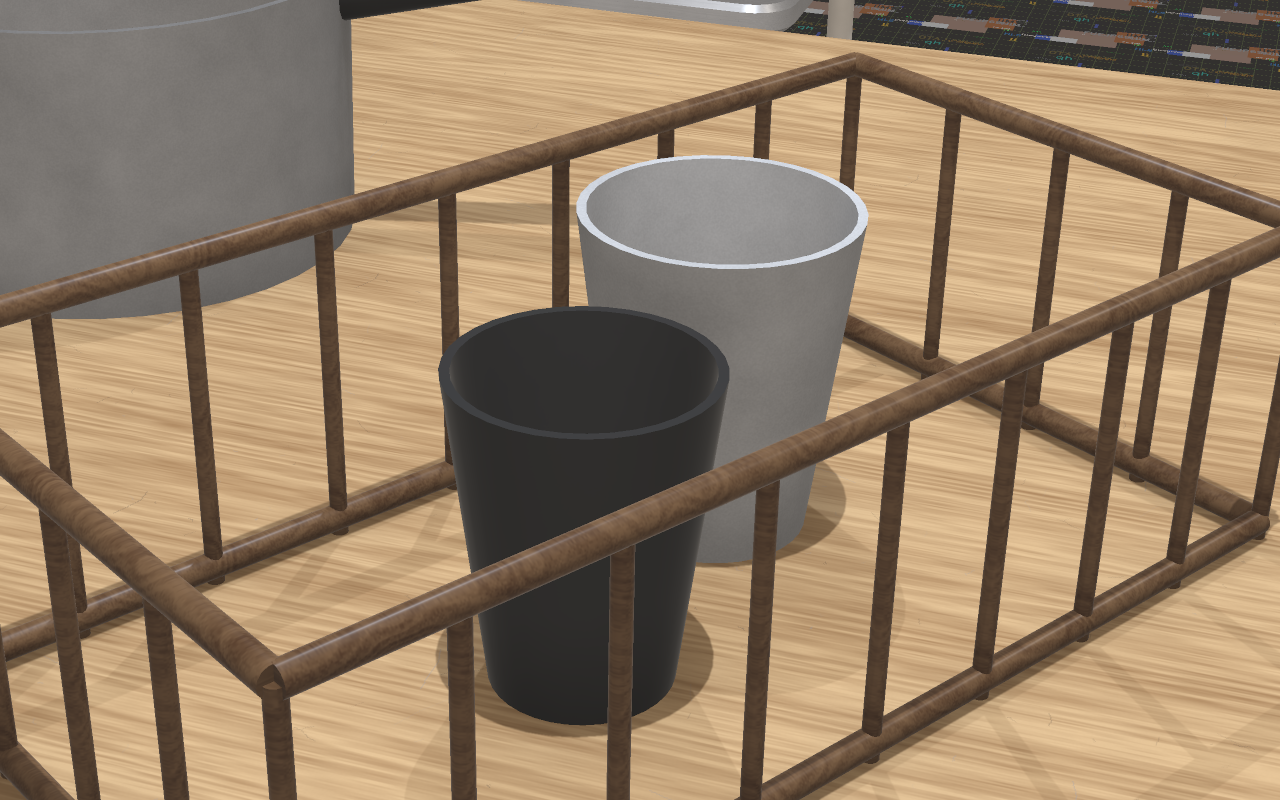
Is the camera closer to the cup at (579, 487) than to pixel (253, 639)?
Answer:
No
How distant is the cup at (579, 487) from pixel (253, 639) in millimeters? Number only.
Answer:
134
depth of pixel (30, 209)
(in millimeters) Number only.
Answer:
784
